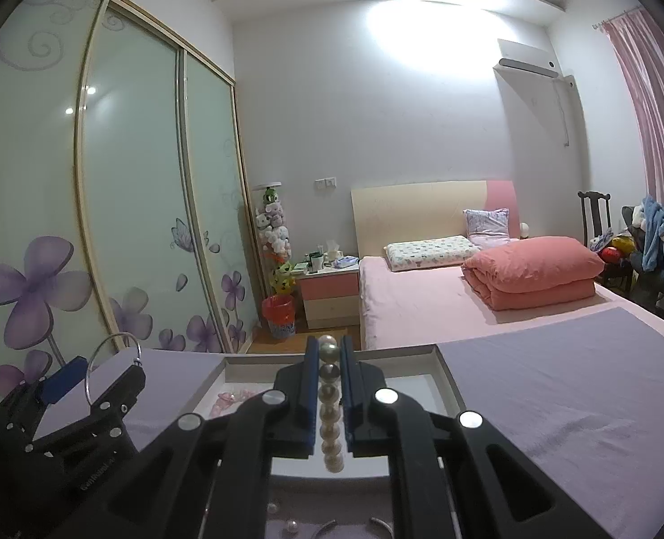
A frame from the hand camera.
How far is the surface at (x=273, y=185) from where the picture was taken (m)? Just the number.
2.09

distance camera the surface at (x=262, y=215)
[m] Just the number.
2.10

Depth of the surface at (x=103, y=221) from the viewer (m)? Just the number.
0.79

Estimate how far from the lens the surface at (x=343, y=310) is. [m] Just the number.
2.07

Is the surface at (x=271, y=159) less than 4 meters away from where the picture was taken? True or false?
True

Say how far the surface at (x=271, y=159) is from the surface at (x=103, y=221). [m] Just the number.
1.62

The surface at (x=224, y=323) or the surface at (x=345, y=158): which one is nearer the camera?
surface at (x=224, y=323)

